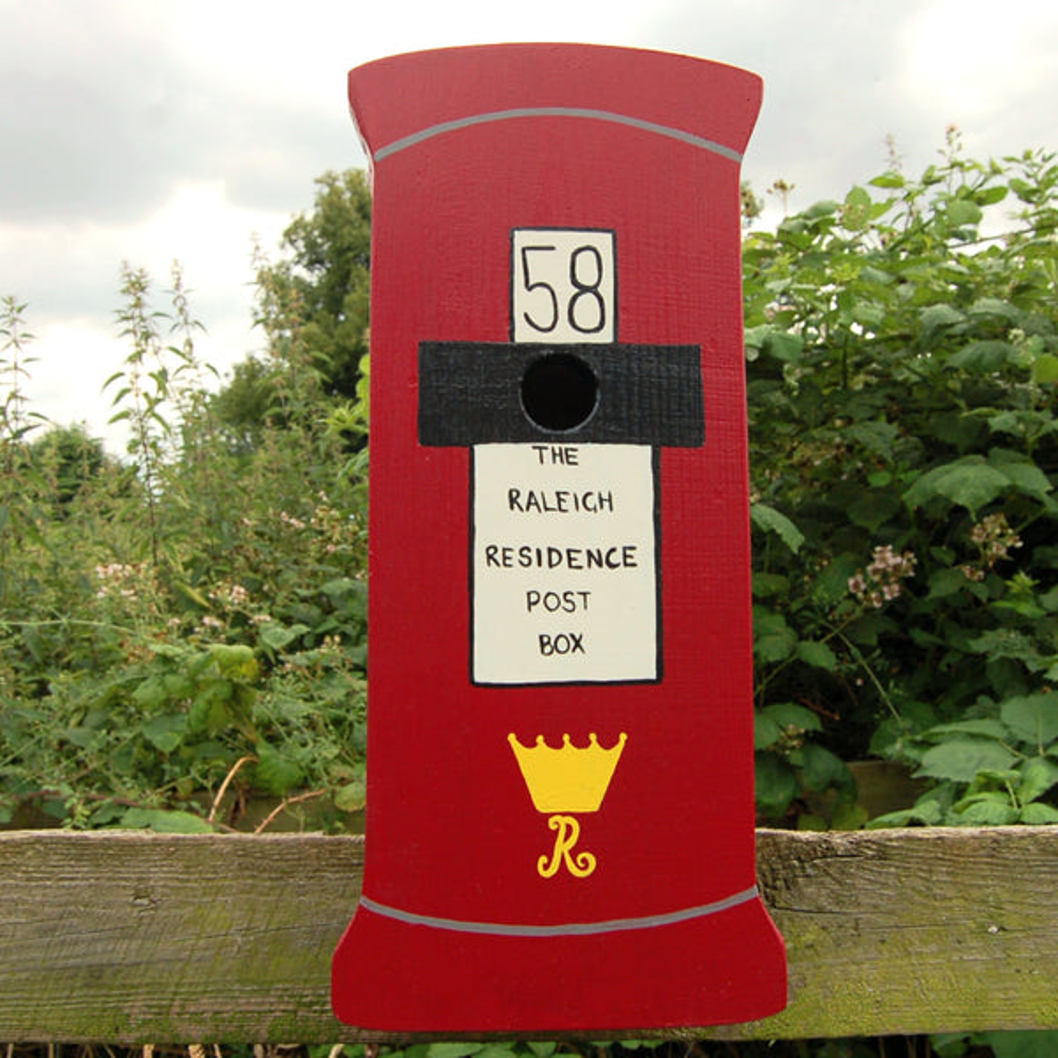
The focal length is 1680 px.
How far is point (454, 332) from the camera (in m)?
0.675
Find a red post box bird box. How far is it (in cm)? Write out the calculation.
Pixel: (559, 552)
Edges: (552, 44), (559, 1032)
Size in the image = sqrt((559 - 552)^2 + (1032 - 44)^2) = 988 px
True size ≈ 39.9 cm
Depth = focal length * true size / size in the image = 1680 * 39.9 / 988 = 67.8 cm
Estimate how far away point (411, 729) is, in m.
0.675
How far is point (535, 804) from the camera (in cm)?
67.1
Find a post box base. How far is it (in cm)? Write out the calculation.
Pixel: (558, 974)
Edges: (332, 981), (783, 970)
Size in the image = sqrt((783 - 332)^2 + (981 - 970)^2) = 451 px
True size ≈ 18.3 cm
Depth = focal length * true size / size in the image = 1680 * 18.3 / 451 = 68.2 cm
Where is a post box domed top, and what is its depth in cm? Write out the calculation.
Pixel: (554, 90)
Edges: (350, 90), (759, 94)
Size in the image = sqrt((759 - 350)^2 + (94 - 90)^2) = 409 px
True size ≈ 16.6 cm
Depth = focal length * true size / size in the image = 1680 * 16.6 / 409 = 68.2 cm
